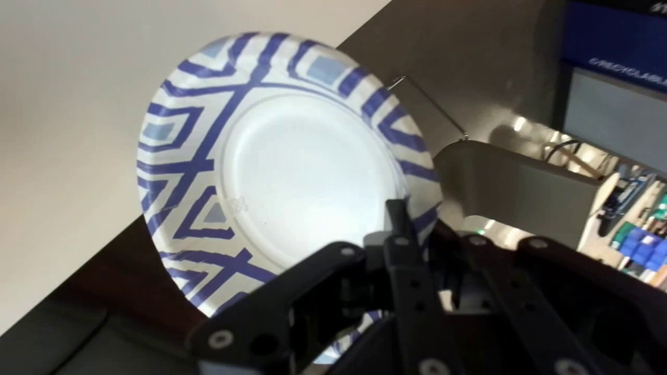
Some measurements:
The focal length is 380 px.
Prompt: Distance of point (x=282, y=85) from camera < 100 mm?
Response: no

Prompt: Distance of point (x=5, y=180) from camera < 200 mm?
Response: no

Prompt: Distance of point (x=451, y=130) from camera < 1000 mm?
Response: no

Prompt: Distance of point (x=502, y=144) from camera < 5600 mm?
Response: yes

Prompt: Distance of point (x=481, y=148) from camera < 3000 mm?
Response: yes

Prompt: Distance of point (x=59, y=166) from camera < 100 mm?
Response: no

